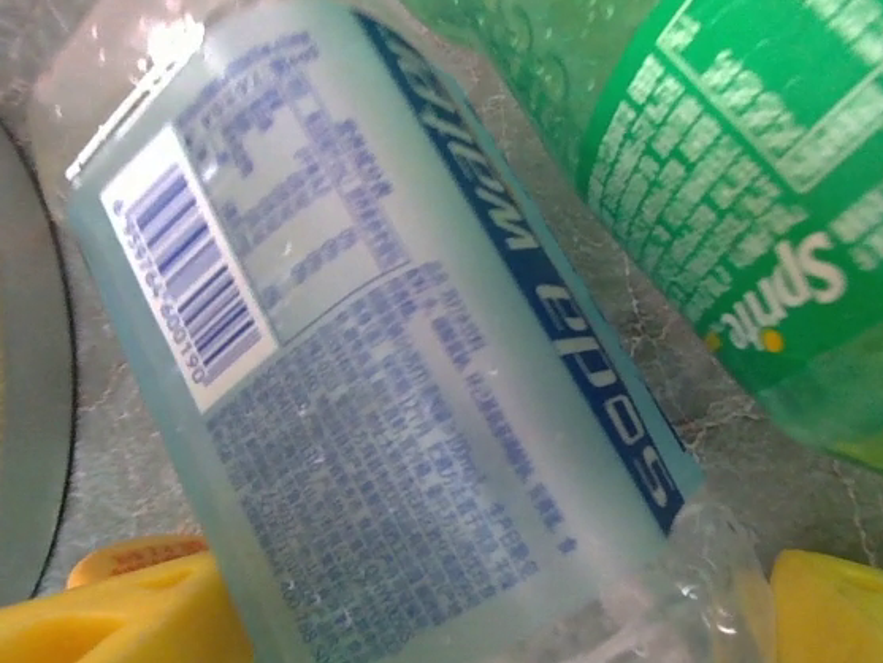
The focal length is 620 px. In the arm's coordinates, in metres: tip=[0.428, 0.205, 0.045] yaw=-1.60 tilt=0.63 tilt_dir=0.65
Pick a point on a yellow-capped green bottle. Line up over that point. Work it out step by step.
Yellow-capped green bottle: pixel (787, 138)
Where the gripper would land: (516, 580)
Gap right in the picture ≈ 0.038 m
Gap up in the picture ≈ 0.051 m
Picture right, in the arm's axes = (cos(yaw), sin(yaw)) = (cos(-1.60), sin(-1.60)) = (-0.029, -1.000)
Picture up, in the arm's axes = (-sin(yaw), cos(yaw)) = (1.000, -0.029)
Move = gap right × picture right + gap up × picture up = 0.038 × (-0.029, -1.000) + 0.051 × (1.000, -0.029) = (0.050, -0.039) m
New position = tip + move = (0.428, 0.205) + (0.050, -0.039) = (0.478, 0.166) m
Length of the move = √(0.050² + (-0.039)²) = 0.063 m
Lined up to begin with (within 0.02 m)? 0.063 ≥ 0.02, so no
